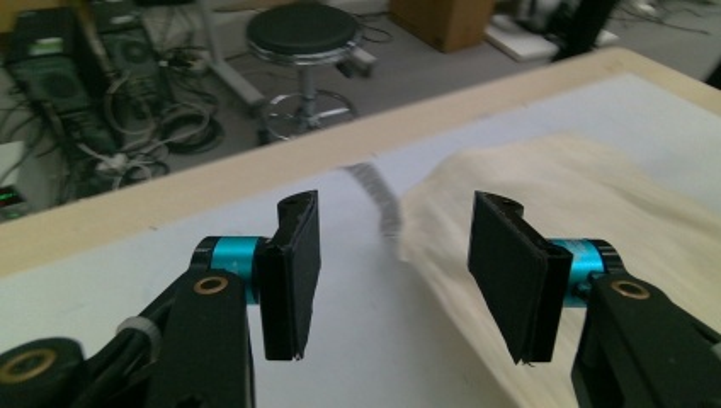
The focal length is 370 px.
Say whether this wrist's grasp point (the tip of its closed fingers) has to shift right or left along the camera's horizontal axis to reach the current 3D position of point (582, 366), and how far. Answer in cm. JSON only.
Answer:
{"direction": "right", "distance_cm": 3.1}

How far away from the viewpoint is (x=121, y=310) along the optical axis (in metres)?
0.24

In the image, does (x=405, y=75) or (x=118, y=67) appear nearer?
(x=118, y=67)

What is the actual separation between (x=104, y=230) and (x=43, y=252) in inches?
1.59

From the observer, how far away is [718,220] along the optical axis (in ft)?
1.11

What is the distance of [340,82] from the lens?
1.74m

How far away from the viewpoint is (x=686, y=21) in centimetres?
234.8

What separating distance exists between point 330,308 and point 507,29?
7.784 ft

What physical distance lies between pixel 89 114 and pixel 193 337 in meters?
1.42

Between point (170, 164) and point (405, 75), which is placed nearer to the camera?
point (170, 164)

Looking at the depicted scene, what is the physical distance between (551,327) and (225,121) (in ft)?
5.27

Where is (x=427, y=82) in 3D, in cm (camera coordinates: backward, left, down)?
(-181.2, -33.9, -59.4)

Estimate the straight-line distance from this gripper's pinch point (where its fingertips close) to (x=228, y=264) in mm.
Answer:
51

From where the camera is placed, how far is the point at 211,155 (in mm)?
1357

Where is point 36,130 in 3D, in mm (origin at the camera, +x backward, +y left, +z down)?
(-1171, 1035, -234)

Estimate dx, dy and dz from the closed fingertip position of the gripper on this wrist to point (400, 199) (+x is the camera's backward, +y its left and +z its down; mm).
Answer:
(-209, -25, -10)

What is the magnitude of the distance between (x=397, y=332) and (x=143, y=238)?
0.661ft

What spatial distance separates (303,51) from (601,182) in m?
0.83

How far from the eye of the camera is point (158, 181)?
327 millimetres

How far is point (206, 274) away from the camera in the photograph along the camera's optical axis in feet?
0.24

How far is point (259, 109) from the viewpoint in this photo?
156.5 cm

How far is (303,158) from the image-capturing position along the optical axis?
1.187 ft

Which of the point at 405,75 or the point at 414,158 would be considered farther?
the point at 405,75

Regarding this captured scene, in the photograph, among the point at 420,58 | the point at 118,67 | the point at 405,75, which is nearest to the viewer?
the point at 118,67

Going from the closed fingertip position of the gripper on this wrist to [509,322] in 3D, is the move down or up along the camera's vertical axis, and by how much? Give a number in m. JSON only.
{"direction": "down", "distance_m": 0.019}

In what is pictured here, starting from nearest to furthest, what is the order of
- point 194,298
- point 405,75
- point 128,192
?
1. point 194,298
2. point 128,192
3. point 405,75

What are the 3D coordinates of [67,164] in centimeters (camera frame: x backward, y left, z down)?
(-119.7, 95.7, -12.8)
